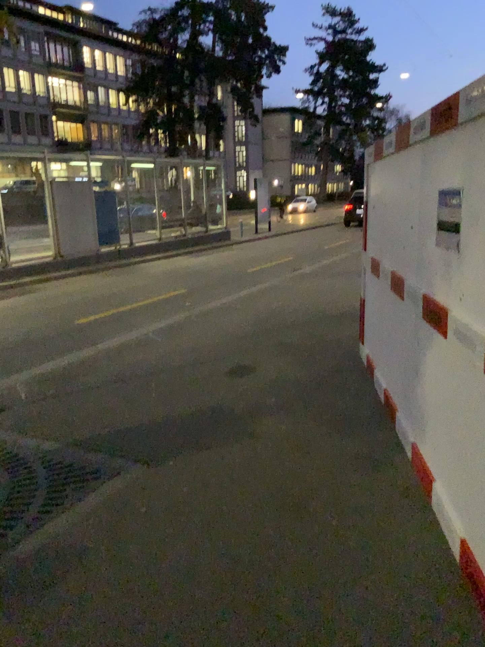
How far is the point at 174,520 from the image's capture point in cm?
291

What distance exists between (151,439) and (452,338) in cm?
229

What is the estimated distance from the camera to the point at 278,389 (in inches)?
189

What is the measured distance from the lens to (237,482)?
327cm

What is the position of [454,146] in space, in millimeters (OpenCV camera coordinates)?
(959, -763, 2412)

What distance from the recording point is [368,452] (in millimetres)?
3572

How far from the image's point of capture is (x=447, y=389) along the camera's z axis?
2.65 meters

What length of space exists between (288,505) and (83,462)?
57.8 inches

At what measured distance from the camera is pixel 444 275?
2641mm

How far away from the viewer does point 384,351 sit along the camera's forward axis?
4277mm

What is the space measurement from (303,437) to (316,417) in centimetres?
38

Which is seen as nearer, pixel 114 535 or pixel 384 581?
pixel 384 581

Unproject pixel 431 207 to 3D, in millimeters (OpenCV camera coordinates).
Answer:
(981, -562, 2762)

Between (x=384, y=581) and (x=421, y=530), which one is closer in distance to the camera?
(x=384, y=581)

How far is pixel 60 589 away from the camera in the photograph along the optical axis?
2420 mm

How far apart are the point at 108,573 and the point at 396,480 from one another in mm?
1715

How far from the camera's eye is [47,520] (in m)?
2.96

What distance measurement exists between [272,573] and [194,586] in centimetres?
36

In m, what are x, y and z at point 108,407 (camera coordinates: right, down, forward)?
(-1.12, 0.76, 4.53)

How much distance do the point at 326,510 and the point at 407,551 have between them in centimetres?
49
